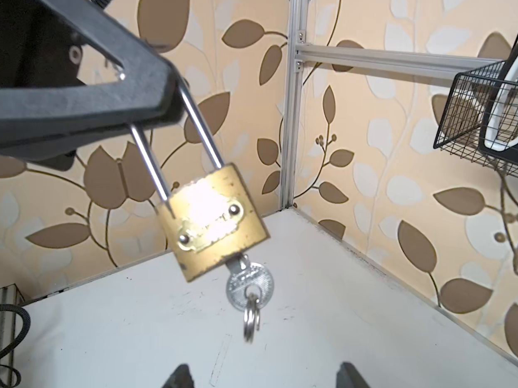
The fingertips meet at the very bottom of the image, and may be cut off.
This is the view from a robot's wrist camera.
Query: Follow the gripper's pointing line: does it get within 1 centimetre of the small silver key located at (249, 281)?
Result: No
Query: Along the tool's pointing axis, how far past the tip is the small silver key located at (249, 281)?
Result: Around 1.3 centimetres
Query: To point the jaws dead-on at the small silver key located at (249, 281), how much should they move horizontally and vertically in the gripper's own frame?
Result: Left by 0.4 centimetres; up by 2.8 centimetres
